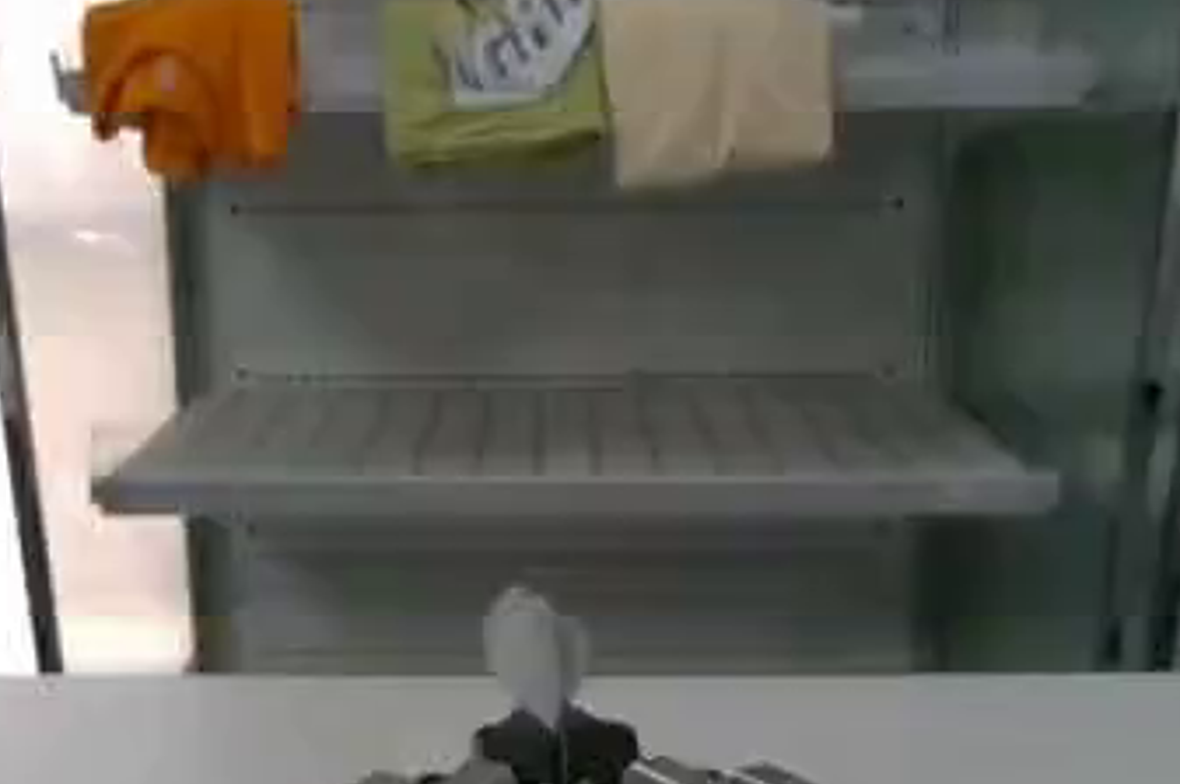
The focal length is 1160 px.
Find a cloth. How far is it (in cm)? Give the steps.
Location: (716, 47)
Endpoints: (610, 92), (830, 73)
Apparent span = sqrt((830 - 610)**2 + (92 - 73)**2) = 221 px
Real span ~ 18.6 cm
Distance from the camera = focal length * real span / apparent span = 1160 * 18.6 / 221 = 97.6 cm
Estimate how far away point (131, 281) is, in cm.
163.4
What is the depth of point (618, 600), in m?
1.487
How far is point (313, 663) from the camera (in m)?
1.532
